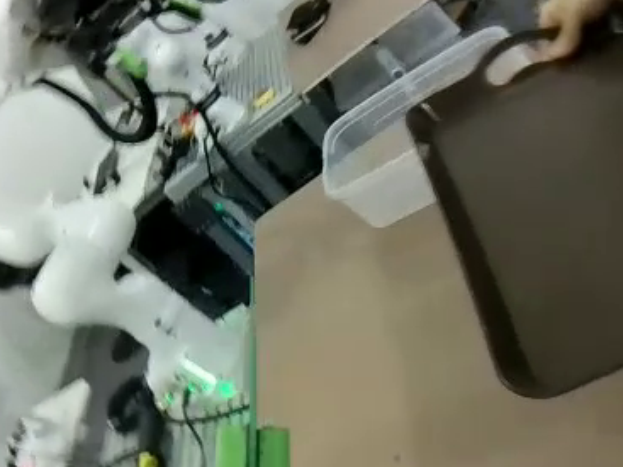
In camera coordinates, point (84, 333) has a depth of 3516 mm.
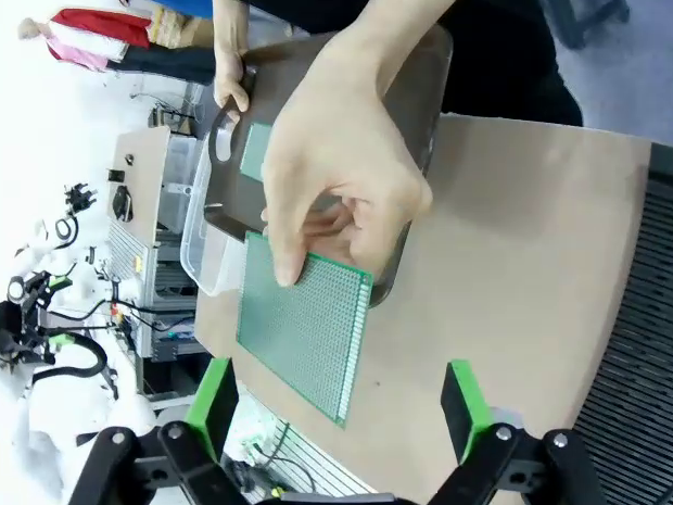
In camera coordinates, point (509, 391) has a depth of 432 mm.
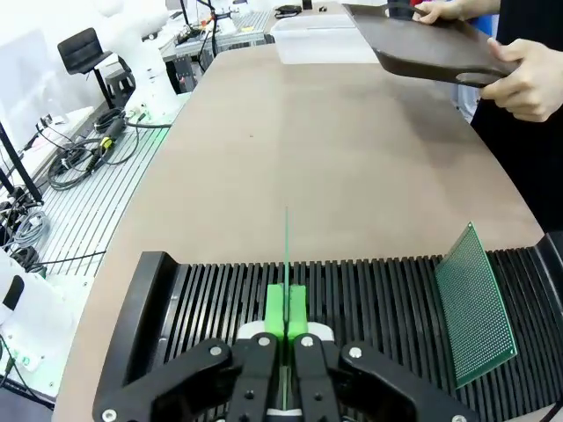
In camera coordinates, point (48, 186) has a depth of 822 mm.
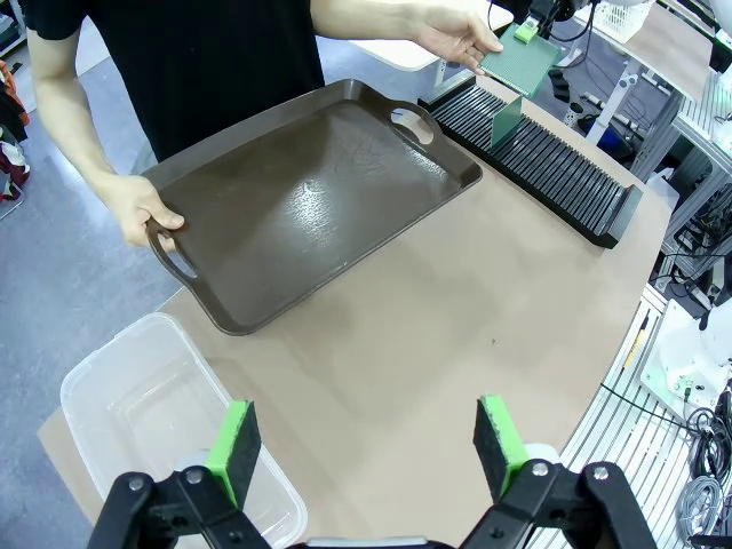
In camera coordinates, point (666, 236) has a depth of 1607 mm.
